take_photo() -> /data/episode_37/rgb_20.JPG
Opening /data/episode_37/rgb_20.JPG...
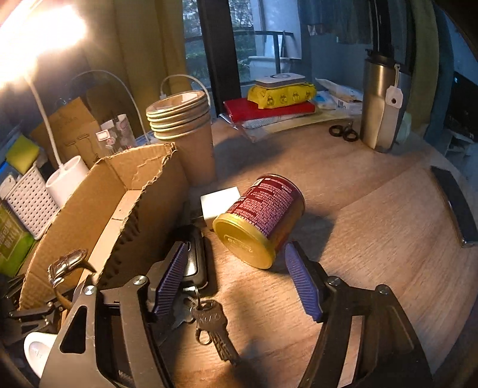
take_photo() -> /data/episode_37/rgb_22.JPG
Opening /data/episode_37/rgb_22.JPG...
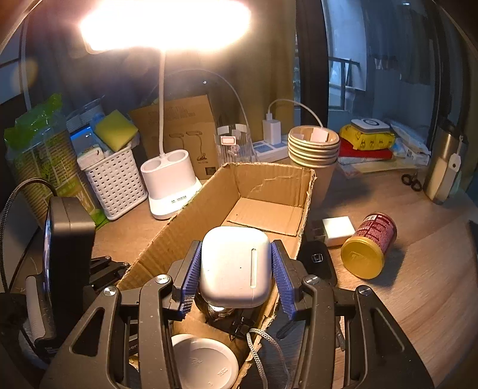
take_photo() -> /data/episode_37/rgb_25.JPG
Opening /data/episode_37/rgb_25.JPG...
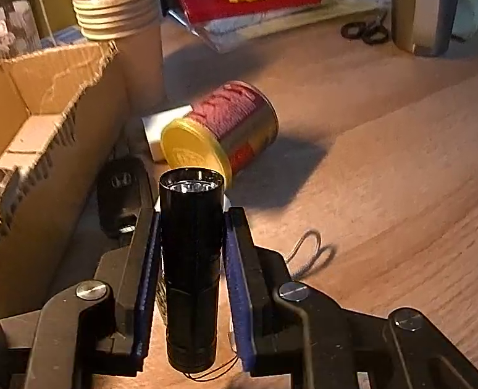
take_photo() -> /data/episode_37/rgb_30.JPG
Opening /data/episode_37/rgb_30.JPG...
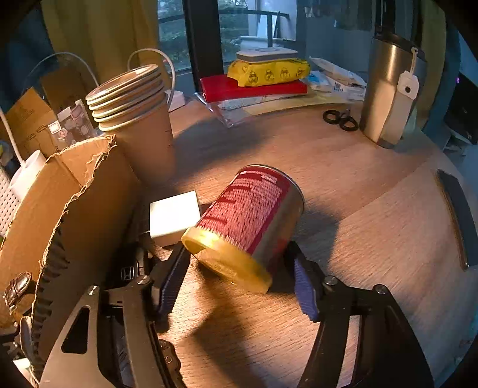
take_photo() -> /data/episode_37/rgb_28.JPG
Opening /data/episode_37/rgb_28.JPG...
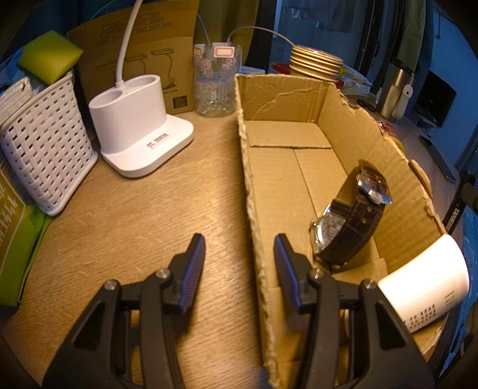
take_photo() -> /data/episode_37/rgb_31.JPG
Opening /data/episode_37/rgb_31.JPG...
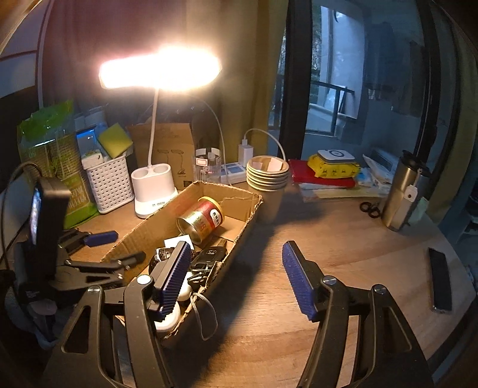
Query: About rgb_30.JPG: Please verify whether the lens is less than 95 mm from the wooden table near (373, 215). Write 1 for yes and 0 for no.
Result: 0
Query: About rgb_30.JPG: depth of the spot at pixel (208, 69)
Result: About 379 mm
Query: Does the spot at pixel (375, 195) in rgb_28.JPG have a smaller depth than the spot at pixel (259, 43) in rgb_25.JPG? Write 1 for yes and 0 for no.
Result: 1
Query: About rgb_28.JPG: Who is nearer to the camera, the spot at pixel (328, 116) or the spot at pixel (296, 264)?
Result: The spot at pixel (296, 264)
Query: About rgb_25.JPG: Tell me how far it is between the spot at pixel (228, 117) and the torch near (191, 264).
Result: About 138 mm
